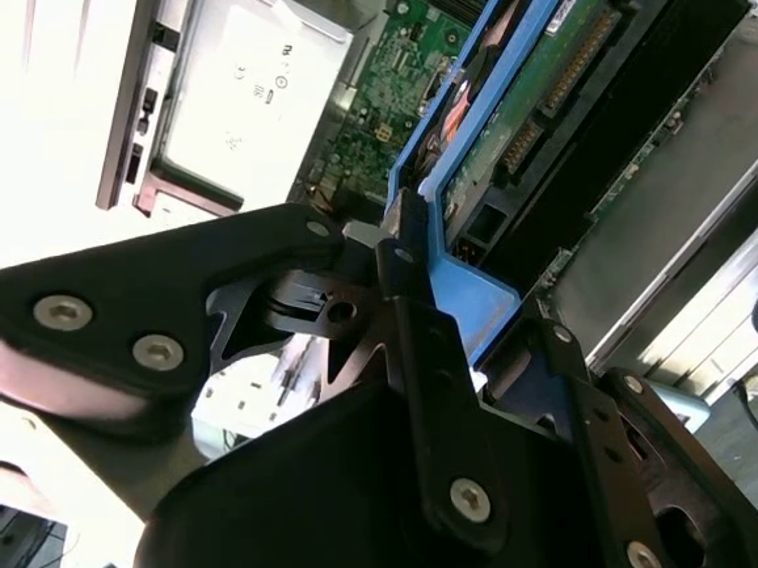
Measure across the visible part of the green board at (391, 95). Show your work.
True size ≈ 15.8 cm
Edge pixels: (347, 185), (435, 9)
Apparent size = √((435 − 347)² + (185 − 9)²) = 197 px
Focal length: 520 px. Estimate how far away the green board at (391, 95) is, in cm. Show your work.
Depth = focal length × true size / apparent size = 520 × 15.8 / 197 = 41.7 cm
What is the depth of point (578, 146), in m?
0.125
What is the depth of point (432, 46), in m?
0.401
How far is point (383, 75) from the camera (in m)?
0.414
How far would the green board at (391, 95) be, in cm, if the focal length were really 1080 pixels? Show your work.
Depth = focal length × true size / apparent size = 1080 × 15.8 / 197 = 86.6 cm
